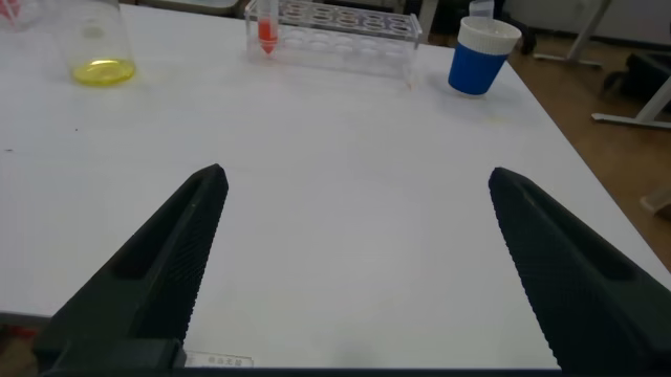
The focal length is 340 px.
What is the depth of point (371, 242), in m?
0.284
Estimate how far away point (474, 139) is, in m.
0.412
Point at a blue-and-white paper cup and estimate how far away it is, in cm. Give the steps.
Location: (488, 37)
Edge pixels: (475, 94), (492, 20)
Size in the image = √((492 - 475)² + (94 - 20)²) = 76 px
Actual size ≈ 9.9 cm
Distance = focal length · actual size / size in the image = 340 · 9.9 / 76 = 44.3 cm
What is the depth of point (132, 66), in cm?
43.2
